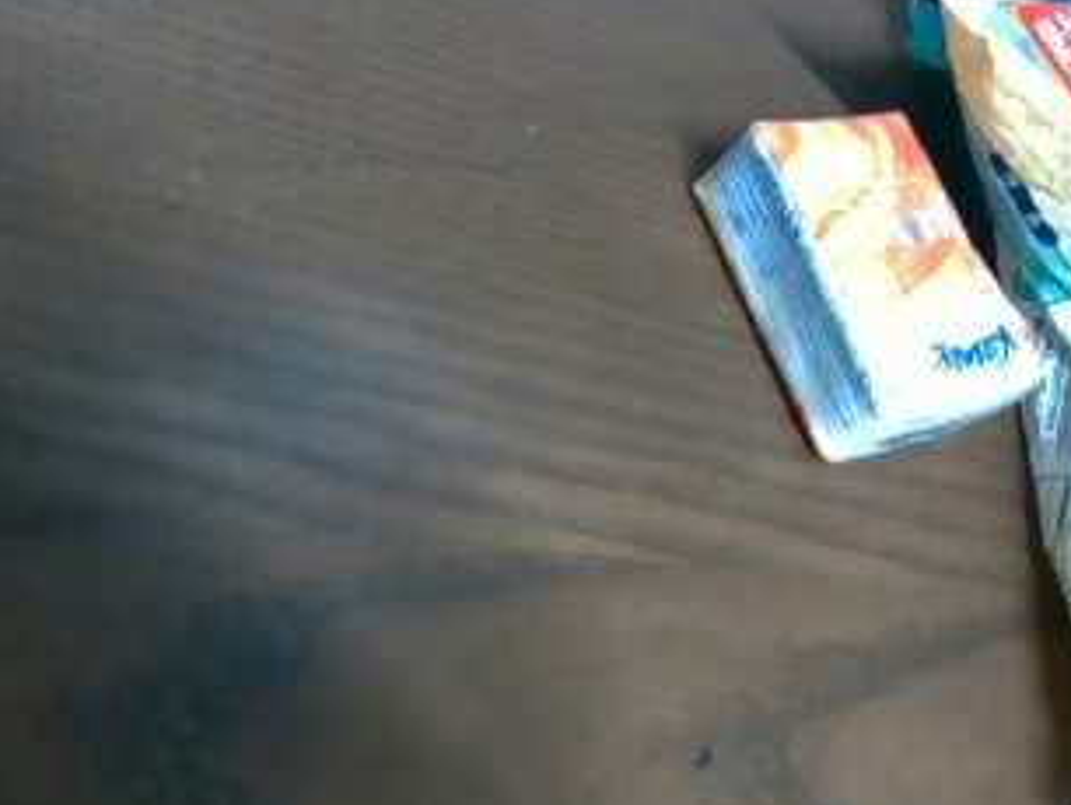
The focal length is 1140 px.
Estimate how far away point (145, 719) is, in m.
0.167
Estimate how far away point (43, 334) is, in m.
0.182
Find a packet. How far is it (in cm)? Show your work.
Position in the image: (901, 344)
Edges: (796, 125), (941, 428)
Size in pixels = √((941 - 796)² + (428 - 125)²) = 336 px
Actual size ≈ 7.2 cm
Depth = focal length × actual size / size in pixels = 1140 × 7.2 / 336 = 24.4 cm
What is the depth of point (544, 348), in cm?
22.6
